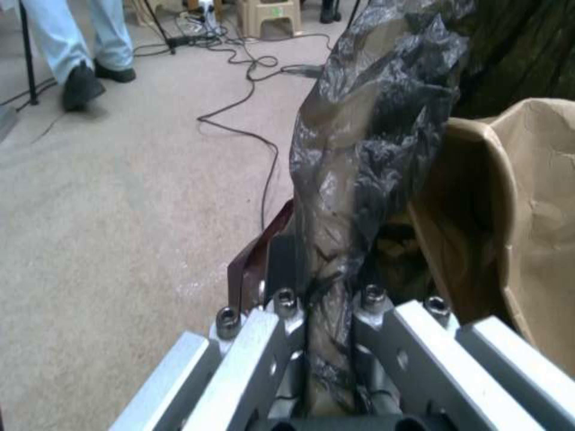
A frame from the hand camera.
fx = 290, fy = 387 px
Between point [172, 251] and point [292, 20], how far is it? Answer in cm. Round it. About 162 centimetres.
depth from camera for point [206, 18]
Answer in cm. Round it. About 194 centimetres.
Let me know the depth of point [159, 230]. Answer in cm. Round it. About 80 centimetres.
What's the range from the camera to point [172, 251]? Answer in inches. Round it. About 29 inches.
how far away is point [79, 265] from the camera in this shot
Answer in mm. About 717 millimetres.
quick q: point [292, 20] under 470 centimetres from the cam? Yes.
